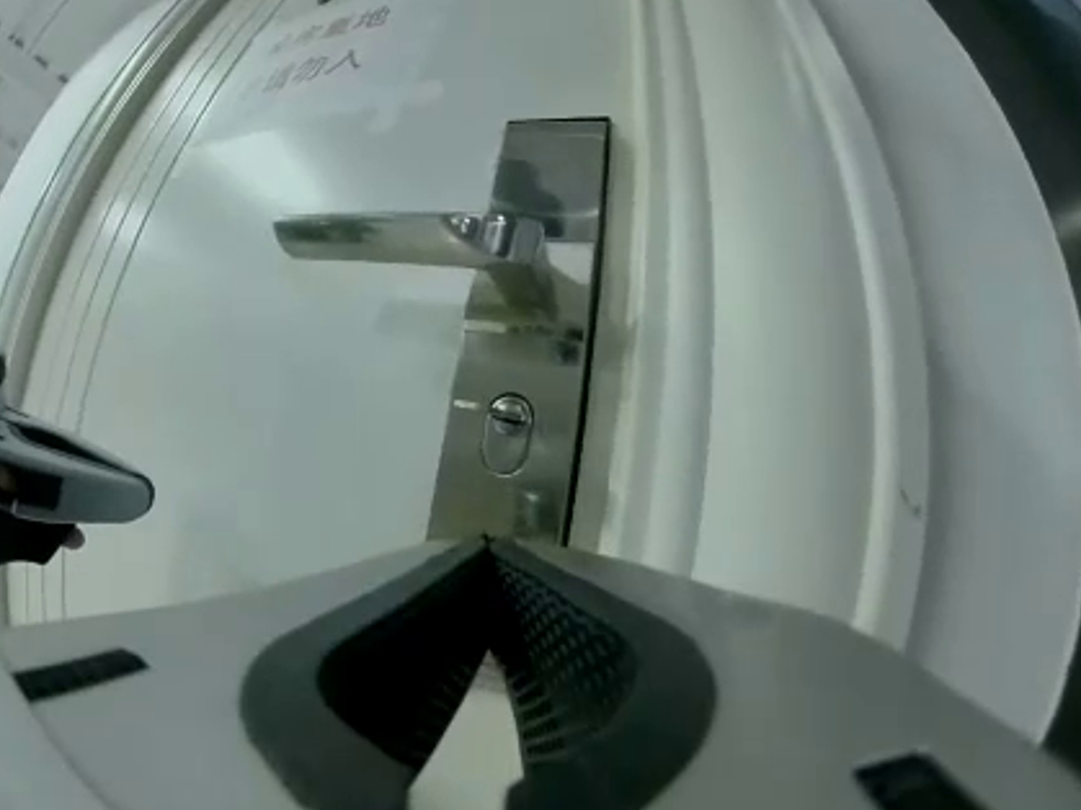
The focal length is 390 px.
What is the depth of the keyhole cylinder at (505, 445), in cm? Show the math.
Real span ≈ 4.1 cm
Edge pixels: (501, 476), (513, 394)
Span in the image = √((513 - 501)² + (476 - 394)²) = 83 px
Distance from the camera = focal length × real span / span in the image = 390 × 4.1 / 83 = 19.3 cm
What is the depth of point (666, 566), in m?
0.139
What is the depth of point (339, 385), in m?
0.231
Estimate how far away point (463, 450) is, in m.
0.195
